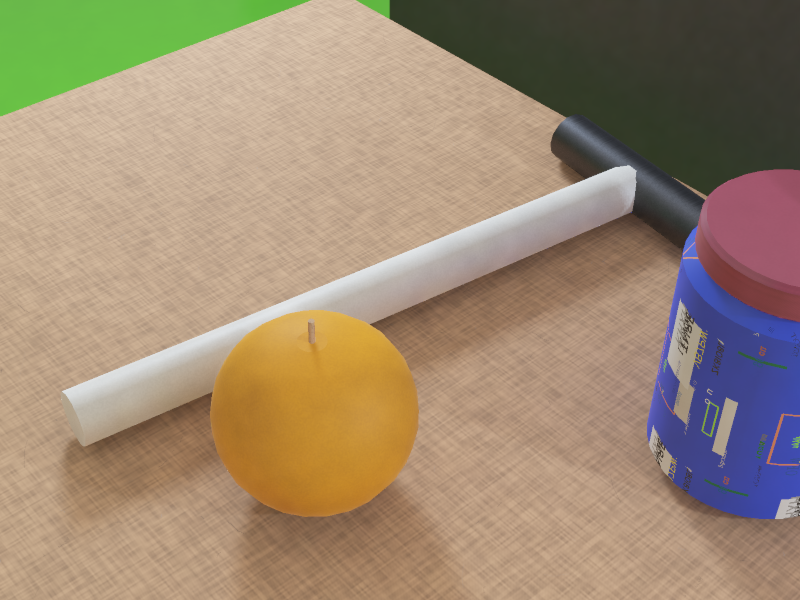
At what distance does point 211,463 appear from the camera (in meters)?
0.51

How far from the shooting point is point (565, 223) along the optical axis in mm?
604

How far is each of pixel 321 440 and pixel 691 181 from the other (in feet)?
1.26

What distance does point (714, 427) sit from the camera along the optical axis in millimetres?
460

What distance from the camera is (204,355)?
52.0 centimetres

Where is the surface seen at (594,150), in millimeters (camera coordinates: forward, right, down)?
(645, 103, -79)

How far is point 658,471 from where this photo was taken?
505 millimetres

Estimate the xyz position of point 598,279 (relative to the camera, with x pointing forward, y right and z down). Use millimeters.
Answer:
(600, 98, -10)

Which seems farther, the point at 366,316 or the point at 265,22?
the point at 265,22

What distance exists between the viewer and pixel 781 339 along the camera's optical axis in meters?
0.42

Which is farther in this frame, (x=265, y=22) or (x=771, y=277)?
(x=265, y=22)

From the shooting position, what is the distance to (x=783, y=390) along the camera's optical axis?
0.43 meters

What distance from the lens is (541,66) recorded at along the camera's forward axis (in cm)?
79.6

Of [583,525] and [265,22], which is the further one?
[265,22]

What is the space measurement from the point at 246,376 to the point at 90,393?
8.8cm

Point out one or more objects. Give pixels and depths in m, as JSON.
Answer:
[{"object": "hammer", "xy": [409, 275], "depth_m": 0.564}]

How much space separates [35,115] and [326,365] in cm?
34.7

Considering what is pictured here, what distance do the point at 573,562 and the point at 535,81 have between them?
1.371 ft
